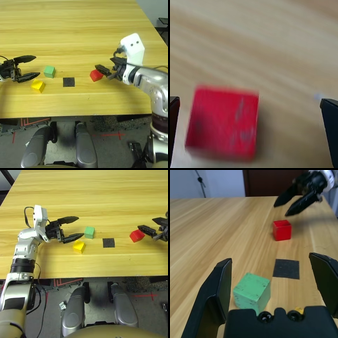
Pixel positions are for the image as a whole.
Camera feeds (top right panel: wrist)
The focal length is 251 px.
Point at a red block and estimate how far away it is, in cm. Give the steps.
Pixel: (223, 122)
Opposite edges: (189, 119), (256, 128)
Span in pixels = sqrt((256 - 189)^2 + (128 - 119)^2) = 68 px
Physical span ≈ 3.8 cm
Distance from the camera = focal length * physical span / span in pixels = 251 * 3.8 / 68 = 14.0 cm
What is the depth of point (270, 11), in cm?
22.6
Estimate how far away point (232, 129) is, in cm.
13.9
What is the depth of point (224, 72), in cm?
19.9
